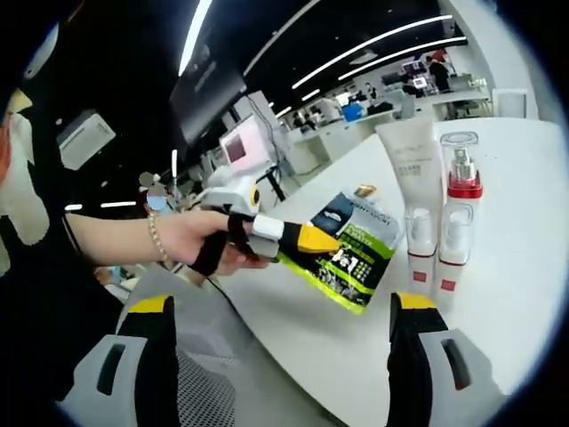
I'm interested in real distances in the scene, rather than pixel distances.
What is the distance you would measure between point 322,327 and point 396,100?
11.728ft

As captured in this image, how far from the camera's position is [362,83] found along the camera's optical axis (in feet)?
12.990

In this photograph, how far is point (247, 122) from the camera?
739 millimetres

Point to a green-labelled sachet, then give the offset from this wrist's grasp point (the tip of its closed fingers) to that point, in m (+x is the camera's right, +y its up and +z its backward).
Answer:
[348, 249], offset (0.066, 0.015, -0.077)

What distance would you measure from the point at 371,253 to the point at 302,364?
0.157 m

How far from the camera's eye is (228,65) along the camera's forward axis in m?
0.496

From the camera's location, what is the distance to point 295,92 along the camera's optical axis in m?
4.572

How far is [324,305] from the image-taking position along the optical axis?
0.780 feet

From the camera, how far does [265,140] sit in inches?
28.88

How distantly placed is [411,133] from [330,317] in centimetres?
23.2

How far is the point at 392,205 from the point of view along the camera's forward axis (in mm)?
352

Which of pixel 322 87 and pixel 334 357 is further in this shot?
pixel 322 87

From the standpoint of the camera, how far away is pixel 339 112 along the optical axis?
4.001 m

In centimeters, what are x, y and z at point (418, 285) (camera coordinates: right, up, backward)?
(14.1, -7.3, -14.7)

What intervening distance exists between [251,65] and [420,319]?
4177mm

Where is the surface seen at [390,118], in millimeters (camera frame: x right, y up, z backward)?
(1524, 1336, -2060)

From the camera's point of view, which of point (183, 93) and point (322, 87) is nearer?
point (183, 93)
